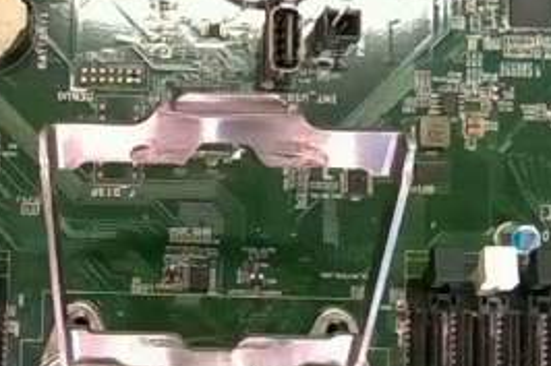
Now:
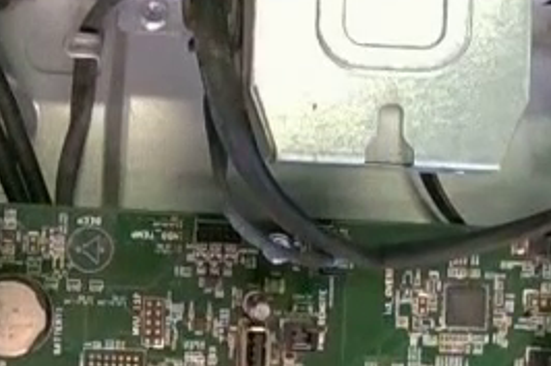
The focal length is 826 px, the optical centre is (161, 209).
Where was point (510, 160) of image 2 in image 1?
out of view
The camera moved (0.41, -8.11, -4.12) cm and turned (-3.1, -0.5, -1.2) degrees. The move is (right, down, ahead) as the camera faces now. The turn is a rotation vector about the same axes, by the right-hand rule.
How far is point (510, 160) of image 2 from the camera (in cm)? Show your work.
In image 1: out of view, so can't triangulate
Depth ≈ 23.5 cm
